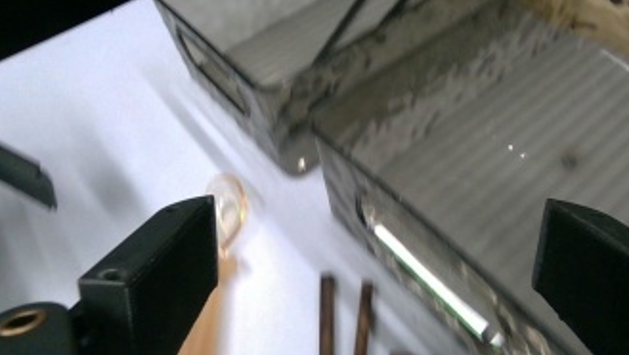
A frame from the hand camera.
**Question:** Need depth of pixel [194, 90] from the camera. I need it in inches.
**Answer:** 13.1

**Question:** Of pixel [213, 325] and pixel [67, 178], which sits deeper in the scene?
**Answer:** pixel [67, 178]

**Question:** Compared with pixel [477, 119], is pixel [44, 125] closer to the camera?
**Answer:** nope

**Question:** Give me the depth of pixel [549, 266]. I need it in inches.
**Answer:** 3.6

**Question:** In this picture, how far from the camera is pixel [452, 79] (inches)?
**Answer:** 9.8

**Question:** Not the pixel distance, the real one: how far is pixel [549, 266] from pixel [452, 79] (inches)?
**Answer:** 7.1

